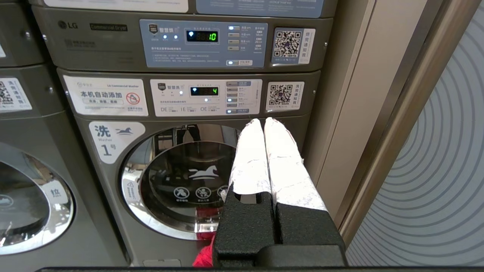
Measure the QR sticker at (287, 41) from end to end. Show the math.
Actual size ≈ 6.0 cm
Edge pixels: (287, 57), (288, 31)
Size in the image = √((288 − 287)² + (57 − 31)²) = 26 px
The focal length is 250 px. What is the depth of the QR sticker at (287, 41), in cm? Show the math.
Distance from the camera = focal length × actual size ÷ size in the image = 250 × 6.0 ÷ 26 = 57.7 cm
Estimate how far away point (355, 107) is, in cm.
69.1
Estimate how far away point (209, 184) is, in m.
0.84
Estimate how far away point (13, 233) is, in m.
0.85
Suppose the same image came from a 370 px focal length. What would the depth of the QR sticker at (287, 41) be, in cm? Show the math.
Distance from the camera = focal length × actual size ÷ size in the image = 370 × 6.0 ÷ 26 = 85.4 cm
